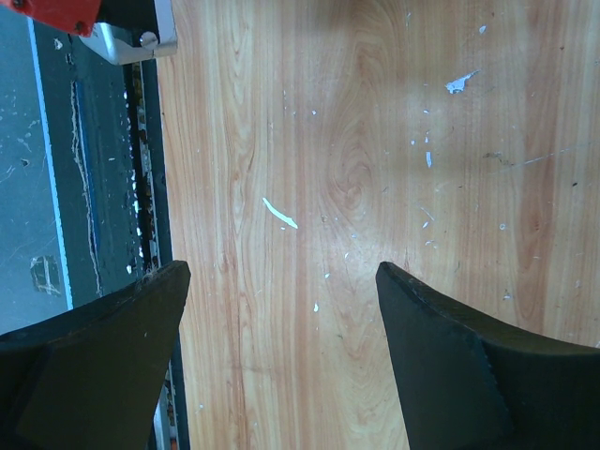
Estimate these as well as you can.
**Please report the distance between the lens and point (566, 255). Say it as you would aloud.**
Nineteen centimetres

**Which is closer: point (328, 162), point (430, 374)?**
Point (430, 374)

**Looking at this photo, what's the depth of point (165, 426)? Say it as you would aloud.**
Thirty-seven centimetres

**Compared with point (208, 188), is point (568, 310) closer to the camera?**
Yes

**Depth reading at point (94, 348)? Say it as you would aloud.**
Eight centimetres

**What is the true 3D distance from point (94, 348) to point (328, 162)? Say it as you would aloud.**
Eighteen centimetres

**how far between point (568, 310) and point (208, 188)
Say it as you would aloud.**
Twenty-five centimetres

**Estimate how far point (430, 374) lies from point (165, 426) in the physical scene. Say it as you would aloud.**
Thirty-six centimetres

